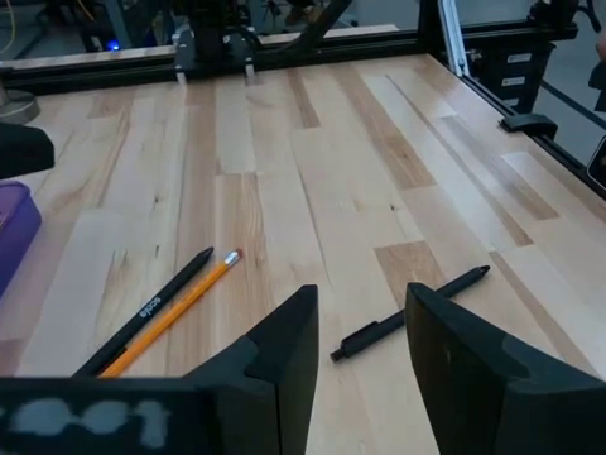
After the wrist spins the camera half a turn around its viewing axis, where would the orange pencil at (x=190, y=298) be relative to the black pen at (x=378, y=329): left or right?
Right

A hand reaching in from which edge of the photo is more likely to knock the orange pencil at (x=190, y=298), right or left?
Left

